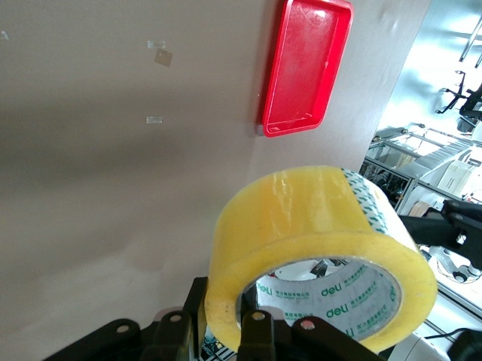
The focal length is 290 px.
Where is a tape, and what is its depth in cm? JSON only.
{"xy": [298, 214], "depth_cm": 12.0}
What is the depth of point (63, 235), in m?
0.536
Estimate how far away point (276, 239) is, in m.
0.114
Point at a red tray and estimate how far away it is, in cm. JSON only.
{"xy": [315, 25], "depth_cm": 71.5}
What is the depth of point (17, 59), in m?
0.378
